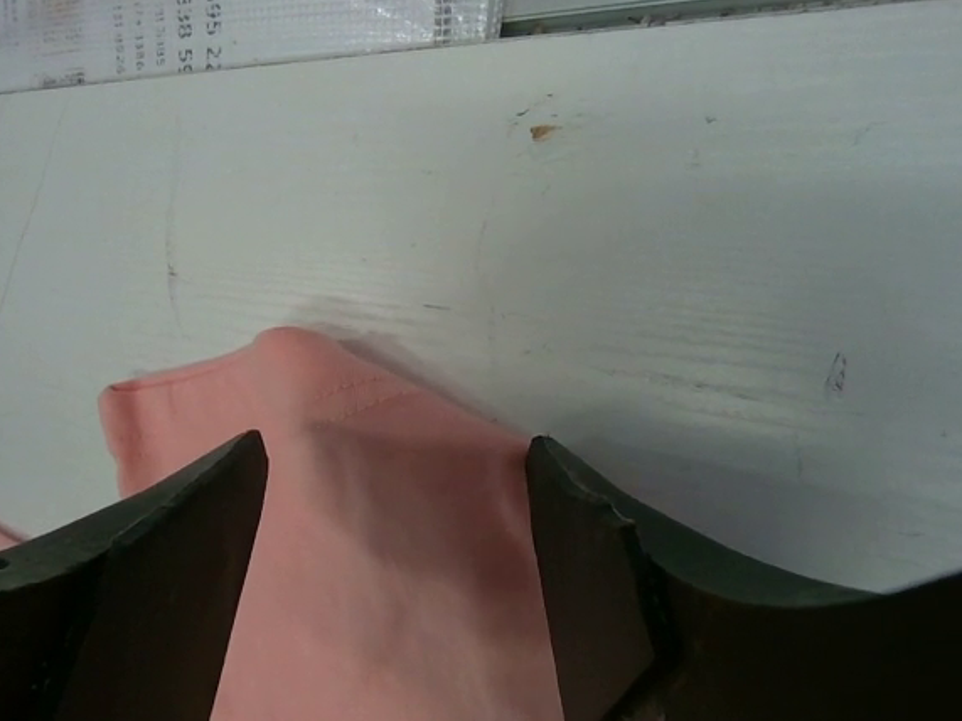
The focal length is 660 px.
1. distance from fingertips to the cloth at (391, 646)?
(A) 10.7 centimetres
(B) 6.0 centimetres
B
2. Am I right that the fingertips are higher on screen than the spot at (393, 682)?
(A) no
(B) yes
B
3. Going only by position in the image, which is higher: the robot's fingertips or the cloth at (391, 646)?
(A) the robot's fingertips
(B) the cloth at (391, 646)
A
